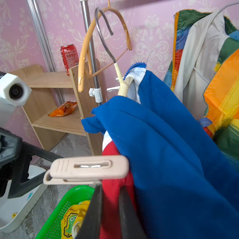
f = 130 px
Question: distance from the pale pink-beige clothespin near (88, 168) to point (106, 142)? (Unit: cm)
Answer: 2.4

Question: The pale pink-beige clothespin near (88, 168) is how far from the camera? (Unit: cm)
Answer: 9.0

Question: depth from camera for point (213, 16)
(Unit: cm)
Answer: 29.2

